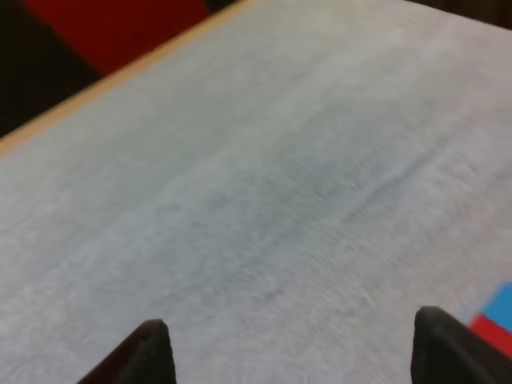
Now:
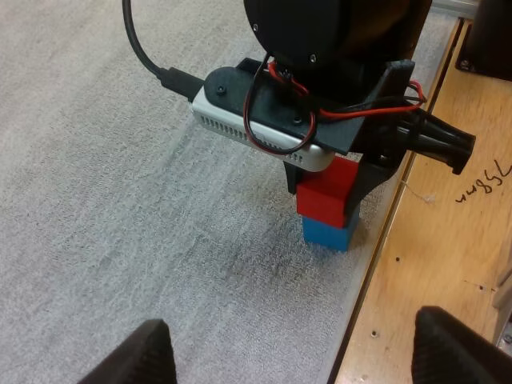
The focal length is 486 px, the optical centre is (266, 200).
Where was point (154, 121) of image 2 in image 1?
[343, 177]
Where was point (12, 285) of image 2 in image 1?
[187, 295]
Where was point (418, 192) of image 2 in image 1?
out of view
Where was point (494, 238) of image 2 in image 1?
out of view
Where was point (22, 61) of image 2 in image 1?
[240, 98]
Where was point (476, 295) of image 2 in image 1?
out of view
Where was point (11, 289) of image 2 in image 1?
[186, 298]
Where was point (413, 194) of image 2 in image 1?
out of view
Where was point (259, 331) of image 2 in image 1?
out of view
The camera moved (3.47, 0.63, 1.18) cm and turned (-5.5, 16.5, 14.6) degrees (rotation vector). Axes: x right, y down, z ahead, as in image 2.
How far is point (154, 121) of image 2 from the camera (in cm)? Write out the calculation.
Match in image 1: (343, 177)
Lens distortion: small
Corrected for the turn = (343, 177) rotated by (5.5, -16.5, -14.6) degrees = (189, 129)
Disparity in x = 189 - 154 = 35 px
Pixels from centre = 189 - 266 = -77 px
Depth = (focal length * move right - pixels from centre * move ahead) / disparity = (486 * 3.47 - (-77) * 1.18) / 35 = (1686.42 - (-90.86)) / 35 = 1777.28 / 35 = 50.8 cm
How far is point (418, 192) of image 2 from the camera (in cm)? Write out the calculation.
Match in image 1: out of view, so can't triangulate
Estimated depth ~ 43.3 cm
